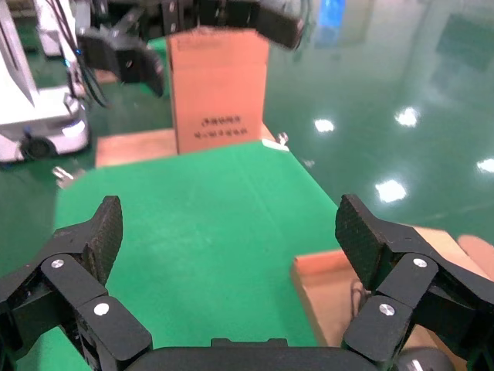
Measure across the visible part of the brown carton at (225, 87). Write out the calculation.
Actual size ≈ 39.5 cm
Edges: (173, 92), (265, 84)
Size in the image = √((265 − 173)² + (92 − 84)²) = 92 px
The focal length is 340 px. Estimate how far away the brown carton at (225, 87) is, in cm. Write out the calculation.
Depth = focal length × actual size / size in the image = 340 × 39.5 / 92 = 146.0 cm
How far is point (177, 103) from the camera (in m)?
1.425
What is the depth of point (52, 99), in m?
2.076
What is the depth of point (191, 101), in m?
1.433
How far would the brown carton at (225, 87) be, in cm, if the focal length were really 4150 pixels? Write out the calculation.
Depth = focal length × actual size / size in the image = 4150 × 39.5 / 92 = 1781.8 cm
